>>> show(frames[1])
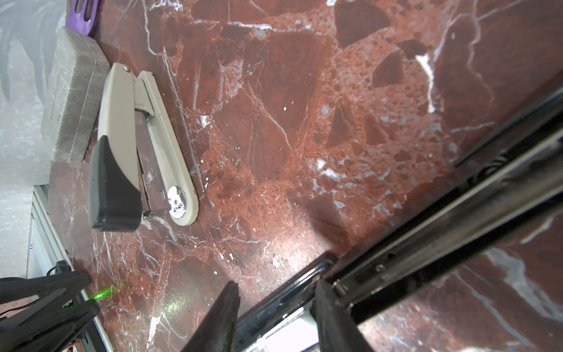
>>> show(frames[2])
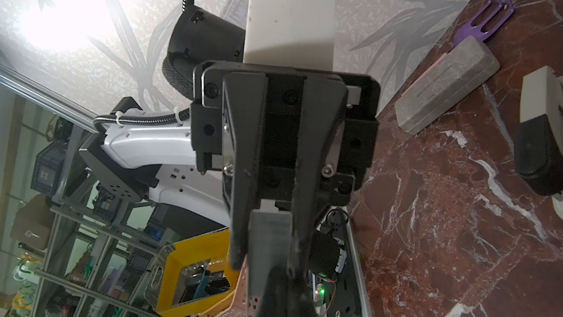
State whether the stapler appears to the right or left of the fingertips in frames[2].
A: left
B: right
B: right
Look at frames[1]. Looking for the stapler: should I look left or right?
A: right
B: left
B: left
